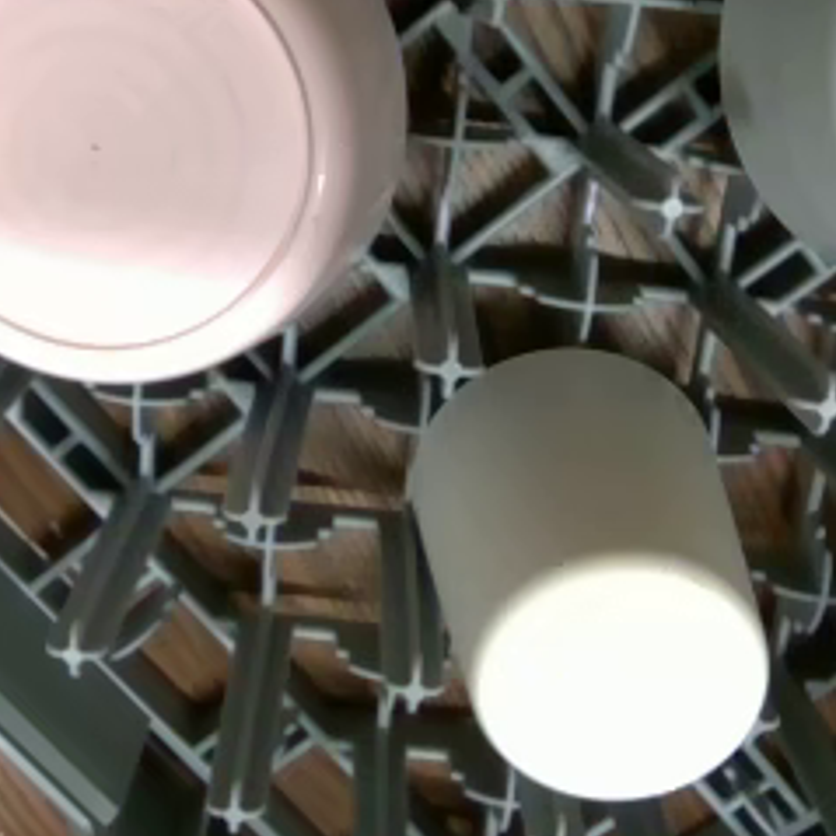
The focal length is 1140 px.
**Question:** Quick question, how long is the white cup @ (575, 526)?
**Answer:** About 9.9 centimetres

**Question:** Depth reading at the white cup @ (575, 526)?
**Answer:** About 21.6 centimetres

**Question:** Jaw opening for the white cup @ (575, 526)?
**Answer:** About 6.0 centimetres

